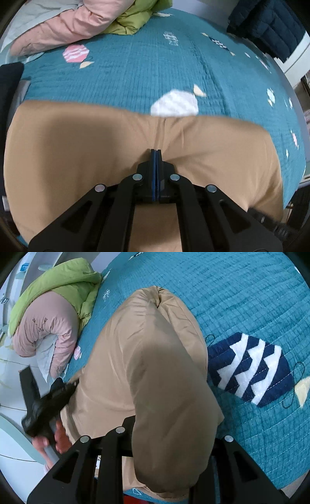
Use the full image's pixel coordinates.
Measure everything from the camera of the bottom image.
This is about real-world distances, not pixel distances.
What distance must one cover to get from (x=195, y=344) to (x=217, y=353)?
2.8 cm

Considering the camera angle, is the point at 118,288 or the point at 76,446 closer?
the point at 76,446

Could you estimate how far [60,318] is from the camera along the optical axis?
291 millimetres

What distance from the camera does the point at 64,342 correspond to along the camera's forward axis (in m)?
0.363

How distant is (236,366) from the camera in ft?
0.323

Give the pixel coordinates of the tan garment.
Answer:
(164, 378)

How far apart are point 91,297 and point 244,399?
593 mm

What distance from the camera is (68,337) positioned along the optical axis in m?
0.351

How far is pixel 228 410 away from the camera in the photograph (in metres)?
0.100

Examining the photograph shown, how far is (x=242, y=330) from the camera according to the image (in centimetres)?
9.5

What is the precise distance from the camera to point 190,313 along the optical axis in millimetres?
125

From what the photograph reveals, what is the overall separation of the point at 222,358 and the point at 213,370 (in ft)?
0.053

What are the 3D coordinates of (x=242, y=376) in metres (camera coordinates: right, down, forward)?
(0.085, -0.002, 0.094)

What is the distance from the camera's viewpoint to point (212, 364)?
0.374ft

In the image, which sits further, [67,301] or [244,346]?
[67,301]

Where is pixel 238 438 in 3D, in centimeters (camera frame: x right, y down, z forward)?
(8.4, 6.0, 8.7)

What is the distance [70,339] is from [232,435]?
534mm

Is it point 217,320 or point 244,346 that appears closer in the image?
point 244,346
